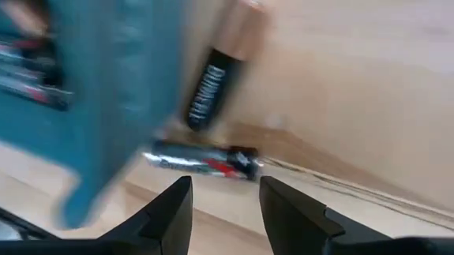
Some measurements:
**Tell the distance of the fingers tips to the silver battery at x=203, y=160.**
Right now, the silver battery at x=203, y=160 is 16 mm from the gripper tips.

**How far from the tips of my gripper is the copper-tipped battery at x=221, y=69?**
The distance from the fingertips to the copper-tipped battery at x=221, y=69 is 48 mm.

